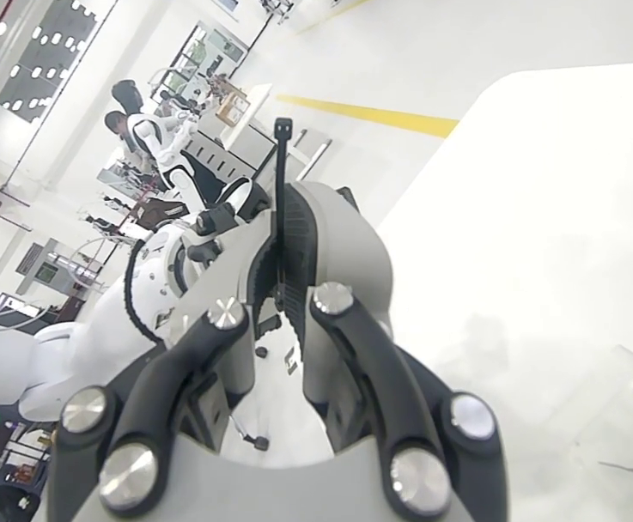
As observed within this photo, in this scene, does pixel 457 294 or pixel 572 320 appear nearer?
pixel 572 320

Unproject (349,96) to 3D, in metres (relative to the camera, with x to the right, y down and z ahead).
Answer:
(0.252, -1.357, 2.993)

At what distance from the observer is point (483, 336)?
445 millimetres

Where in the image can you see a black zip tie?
(280, 170)

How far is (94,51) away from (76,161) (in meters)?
1.884

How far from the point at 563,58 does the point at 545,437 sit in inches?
64.78

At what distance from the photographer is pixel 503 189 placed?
0.518m

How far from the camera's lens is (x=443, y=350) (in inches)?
18.60

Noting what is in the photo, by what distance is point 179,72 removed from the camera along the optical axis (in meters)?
5.633

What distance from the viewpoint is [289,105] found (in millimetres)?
4182

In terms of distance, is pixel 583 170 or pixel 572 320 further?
pixel 583 170

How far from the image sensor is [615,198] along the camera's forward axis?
41.1 centimetres

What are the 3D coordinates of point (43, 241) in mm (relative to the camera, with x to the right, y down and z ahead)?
(-4724, -353, 6119)

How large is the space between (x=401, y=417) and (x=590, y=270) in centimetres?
40.5

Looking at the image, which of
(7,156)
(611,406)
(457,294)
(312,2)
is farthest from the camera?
(7,156)

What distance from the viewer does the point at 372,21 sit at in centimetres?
342.4

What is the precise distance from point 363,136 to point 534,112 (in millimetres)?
2022

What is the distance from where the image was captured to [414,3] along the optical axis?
285.7 centimetres
